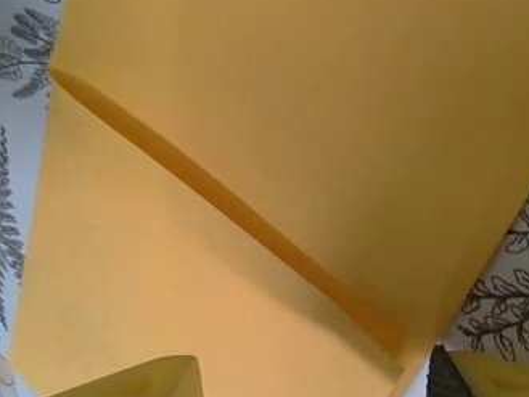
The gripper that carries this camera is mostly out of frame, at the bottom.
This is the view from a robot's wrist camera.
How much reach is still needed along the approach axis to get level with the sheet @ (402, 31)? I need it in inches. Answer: Roughly 0.7 inches.
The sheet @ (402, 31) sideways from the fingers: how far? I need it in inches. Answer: Right 0.5 inches.
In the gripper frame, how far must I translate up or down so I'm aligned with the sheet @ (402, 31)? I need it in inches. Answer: Up 1.9 inches.
